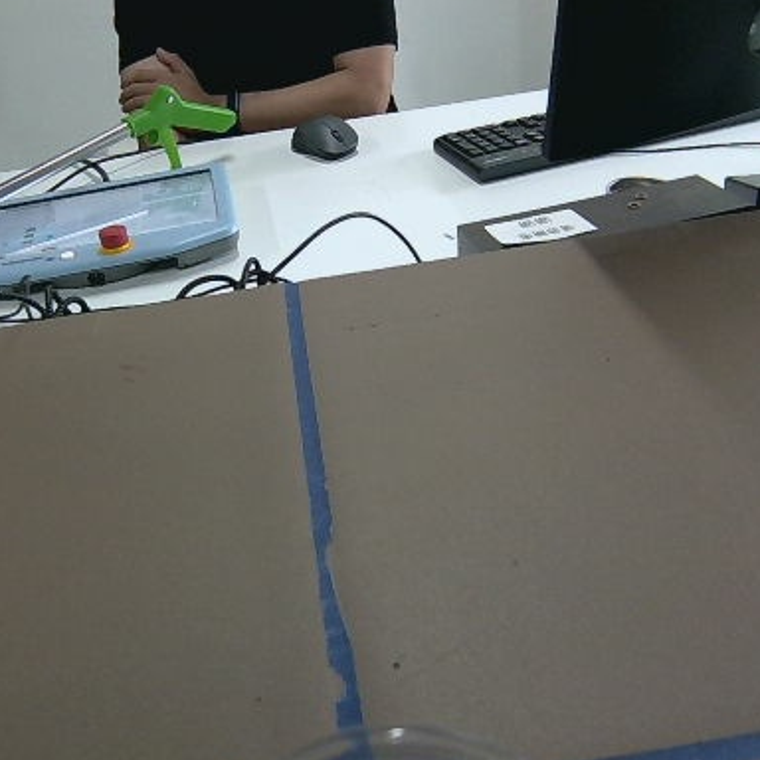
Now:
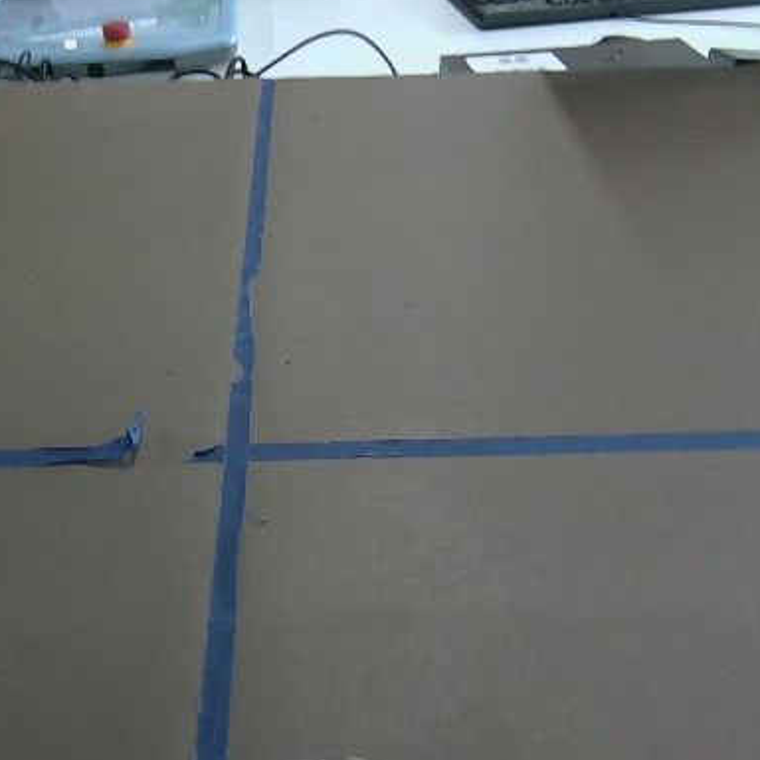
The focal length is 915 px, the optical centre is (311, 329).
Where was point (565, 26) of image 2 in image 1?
[566, 169]
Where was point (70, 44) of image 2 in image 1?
[67, 255]
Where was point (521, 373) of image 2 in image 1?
[675, 643]
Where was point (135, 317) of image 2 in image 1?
[203, 620]
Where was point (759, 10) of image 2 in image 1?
[754, 126]
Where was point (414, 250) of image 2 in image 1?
[503, 484]
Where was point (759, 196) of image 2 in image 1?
out of view
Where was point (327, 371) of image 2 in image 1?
[445, 670]
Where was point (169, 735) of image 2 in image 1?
out of view
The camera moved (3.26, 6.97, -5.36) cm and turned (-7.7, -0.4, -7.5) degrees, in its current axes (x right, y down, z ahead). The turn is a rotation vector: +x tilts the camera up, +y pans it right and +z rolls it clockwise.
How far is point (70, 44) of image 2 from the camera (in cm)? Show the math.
Same point in image 1: (67, 255)
Lens distortion: small
Corrected for the turn = (67, 255) rotated by (7.7, 0.4, 7.5) degrees = (89, 98)
Disparity in y = 98 − 44 = 54 px
Pixels from centre = 98 − 329 = -231 px
Depth = (focal length × move down − pixels from centre × move ahead) / disparity = (915 × 6.97 − (-231) × (-5.36)) / 54 = (6377.55 − 1238.16) / 54 = 5139.39 / 54 = 95.2 cm
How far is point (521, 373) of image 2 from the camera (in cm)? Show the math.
Same point in image 1: (675, 643)
Lens distortion: small
Corrected for the turn = (675, 643) rotated by (7.7, 0.4, 7.5) degrees = (633, 555)
Disparity in y = 555 − 373 = 182 px
Pixels from centre = 555 − 329 = 226 px
Depth = (focal length × move down − pixels from centre × move ahead) / disparity = (915 × 6.97 − 226 × (-5.36)) / 182 = (6377.55 − (-1211.36)) / 182 = 7588.91 / 182 = 41.7 cm
